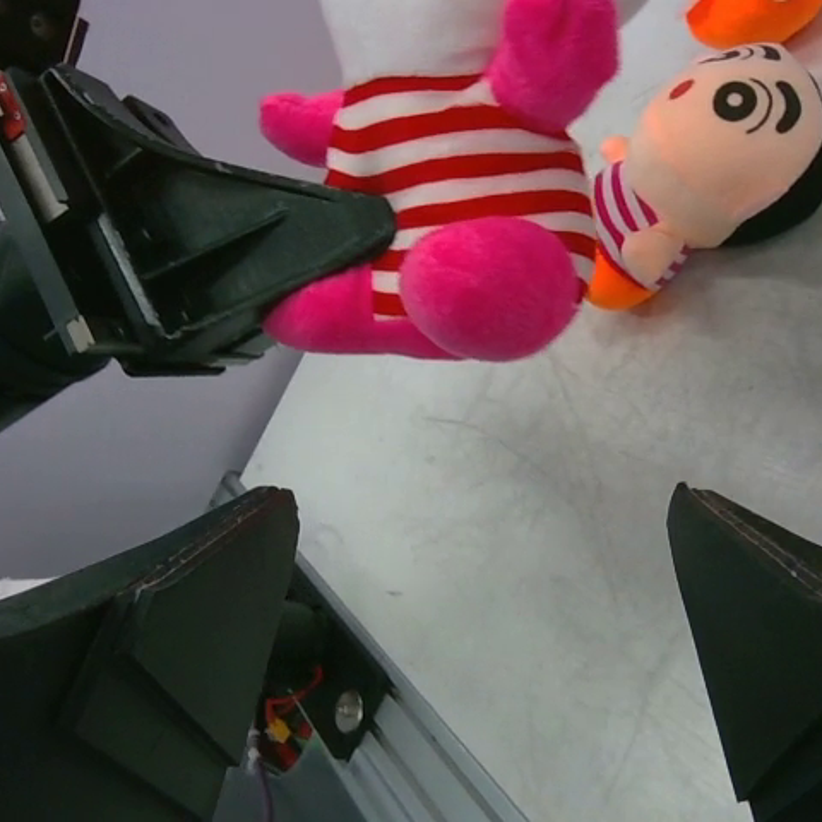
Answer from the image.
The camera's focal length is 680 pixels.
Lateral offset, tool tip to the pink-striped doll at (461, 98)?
Left 0.3 cm.
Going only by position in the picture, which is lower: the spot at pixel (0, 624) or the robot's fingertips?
The spot at pixel (0, 624).
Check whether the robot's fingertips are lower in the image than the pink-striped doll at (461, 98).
Yes.
